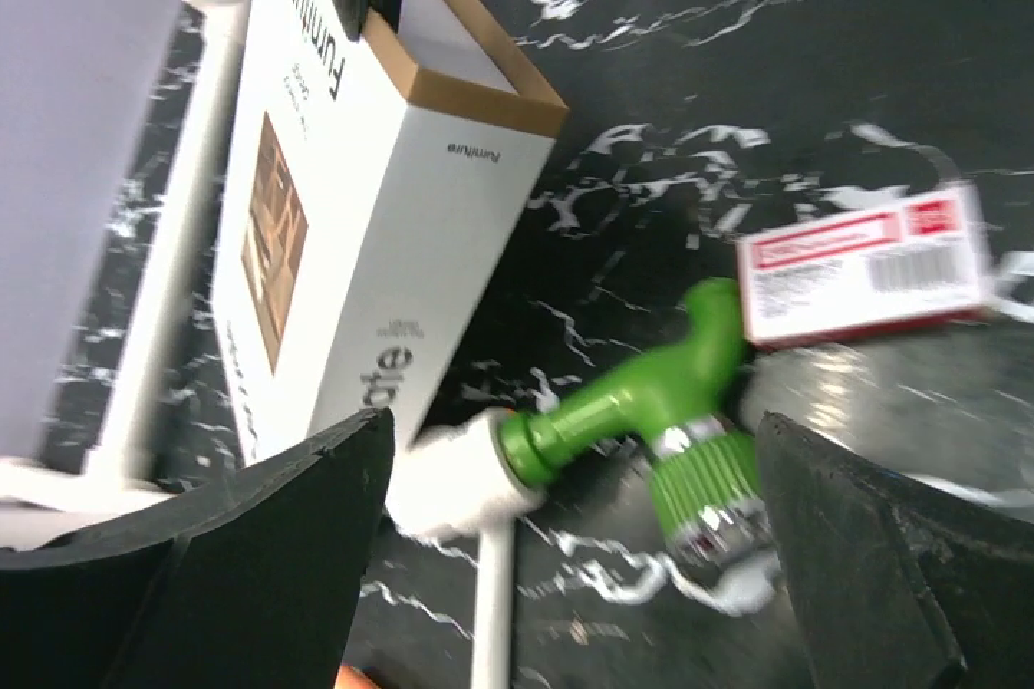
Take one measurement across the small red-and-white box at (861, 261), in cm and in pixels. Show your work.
Actual size ≈ 3.8 cm
Endpoints: (852, 211), (874, 327)
Apparent size = √((874 - 852)² + (327 - 211)²) = 118 px
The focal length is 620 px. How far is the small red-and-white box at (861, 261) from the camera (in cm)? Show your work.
Distance = focal length × actual size / apparent size = 620 × 3.8 / 118 = 20.0 cm
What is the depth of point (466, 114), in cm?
14.7
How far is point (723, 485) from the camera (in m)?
0.177
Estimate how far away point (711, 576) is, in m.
0.206
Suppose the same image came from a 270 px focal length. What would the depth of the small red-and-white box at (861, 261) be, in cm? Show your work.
Distance = focal length × actual size / apparent size = 270 × 3.8 / 118 = 8.7 cm
